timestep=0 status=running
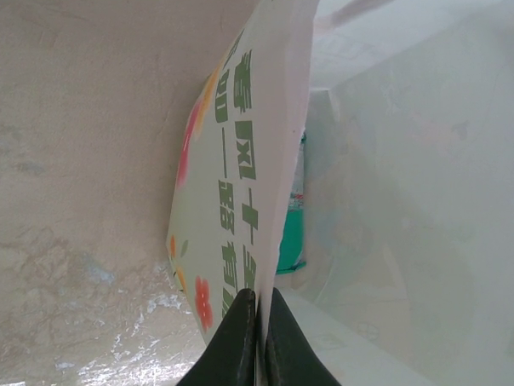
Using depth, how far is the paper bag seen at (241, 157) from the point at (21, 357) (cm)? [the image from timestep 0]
27.1 cm
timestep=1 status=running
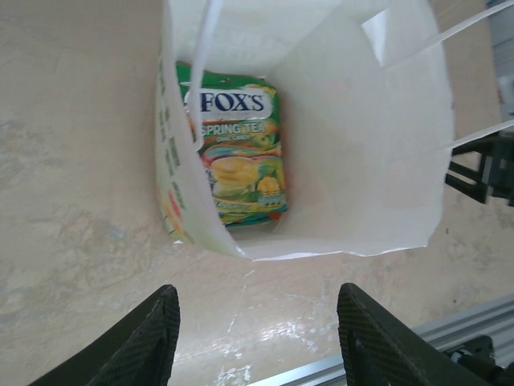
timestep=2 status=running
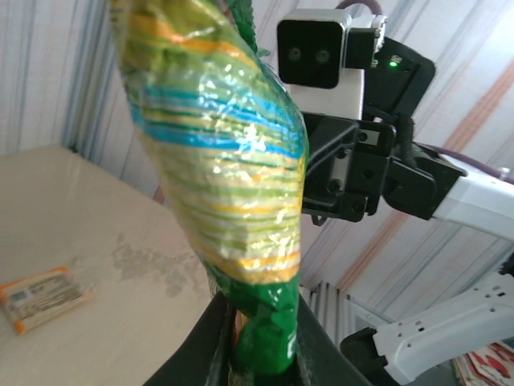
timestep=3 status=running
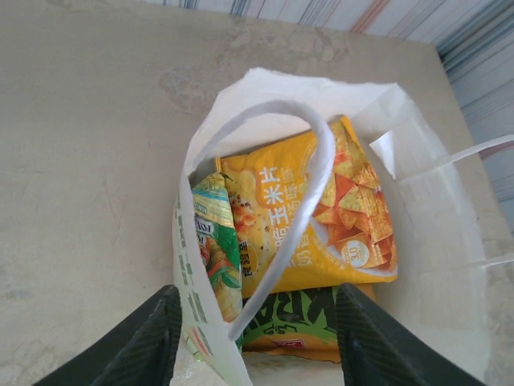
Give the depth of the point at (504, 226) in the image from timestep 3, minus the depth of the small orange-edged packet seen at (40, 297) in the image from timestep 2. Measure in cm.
20.0 cm
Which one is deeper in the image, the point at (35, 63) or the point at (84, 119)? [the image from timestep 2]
The point at (84, 119)
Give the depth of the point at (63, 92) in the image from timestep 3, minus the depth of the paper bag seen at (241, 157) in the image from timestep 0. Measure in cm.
28.0 cm
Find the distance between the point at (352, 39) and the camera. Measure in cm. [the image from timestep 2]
19.2 cm
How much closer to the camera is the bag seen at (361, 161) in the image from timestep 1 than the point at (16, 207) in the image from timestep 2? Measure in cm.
28.7 cm
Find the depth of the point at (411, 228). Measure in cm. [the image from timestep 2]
69.3 cm
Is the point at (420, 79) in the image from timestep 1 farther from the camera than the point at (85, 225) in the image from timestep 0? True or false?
False
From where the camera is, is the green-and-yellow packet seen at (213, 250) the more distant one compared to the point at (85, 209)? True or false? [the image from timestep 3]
False
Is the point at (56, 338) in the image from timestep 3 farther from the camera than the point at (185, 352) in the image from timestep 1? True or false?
False
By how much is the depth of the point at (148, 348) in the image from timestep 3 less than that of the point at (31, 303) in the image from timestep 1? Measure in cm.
24.6 cm
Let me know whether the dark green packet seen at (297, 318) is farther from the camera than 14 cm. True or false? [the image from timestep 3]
True
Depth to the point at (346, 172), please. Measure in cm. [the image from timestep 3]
25.1 cm
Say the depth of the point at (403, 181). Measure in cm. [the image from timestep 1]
22.2 cm
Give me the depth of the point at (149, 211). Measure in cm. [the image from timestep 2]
71.6 cm
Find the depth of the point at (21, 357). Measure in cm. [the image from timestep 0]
25.9 cm
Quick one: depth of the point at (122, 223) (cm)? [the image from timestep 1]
36.0 cm
